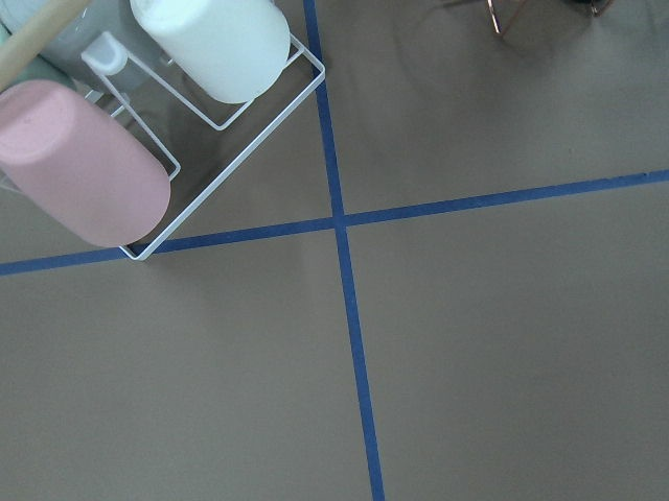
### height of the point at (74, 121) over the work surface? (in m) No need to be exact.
It's 0.15 meters up.

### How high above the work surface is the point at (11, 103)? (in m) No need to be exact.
Its height is 0.15 meters.

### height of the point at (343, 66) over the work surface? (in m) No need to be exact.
It's 0.00 meters up.

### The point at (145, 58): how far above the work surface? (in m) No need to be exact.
Its height is 0.11 meters.

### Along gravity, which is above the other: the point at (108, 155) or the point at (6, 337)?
The point at (108, 155) is higher.

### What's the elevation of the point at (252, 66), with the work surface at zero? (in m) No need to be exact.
Its height is 0.11 meters.

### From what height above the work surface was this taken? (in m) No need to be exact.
The camera is at 0.41 meters.

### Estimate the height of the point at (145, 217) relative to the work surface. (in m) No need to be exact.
Its height is 0.08 meters.

